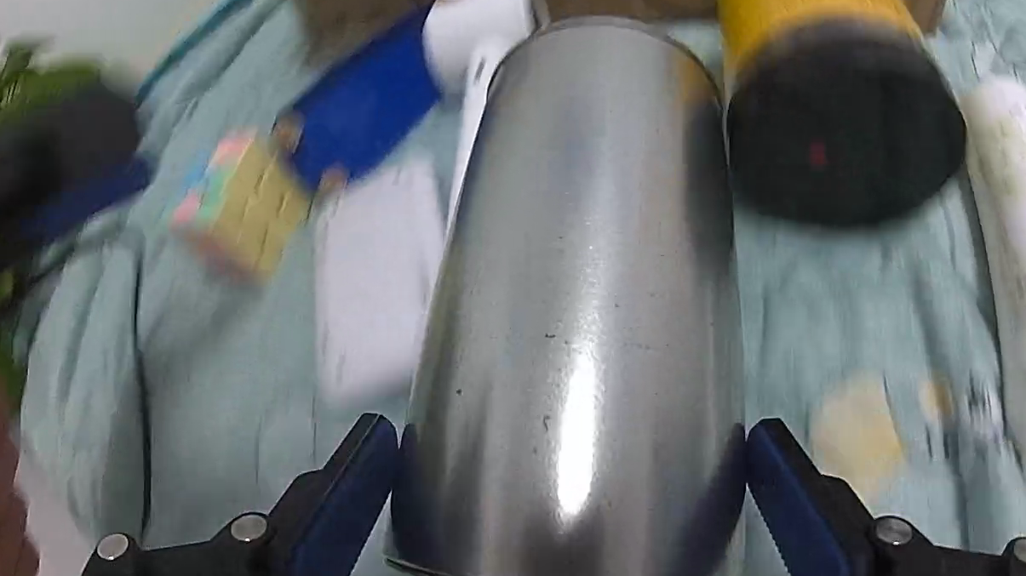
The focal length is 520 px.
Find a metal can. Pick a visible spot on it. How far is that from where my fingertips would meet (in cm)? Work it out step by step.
Where the fingertips would meet: pixel (575, 421), depth ≈ 12.9 cm
Metal can: pixel (575, 284), depth ≈ 10.2 cm
Ahead = object depth - fingertip depth = 10.2 - 12.9 = -2.7 cm
Right of the fingertips ≈ 0.0 cm
Down from the fingertips ≈ -3.5 cm
Straight-line distance = √(ahead² + right² + down²) = √((-2.7)² + 0.0² + (-3.5)²) = 4.4 cm
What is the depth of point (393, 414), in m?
0.185
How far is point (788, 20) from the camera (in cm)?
13.7
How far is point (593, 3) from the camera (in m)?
0.263
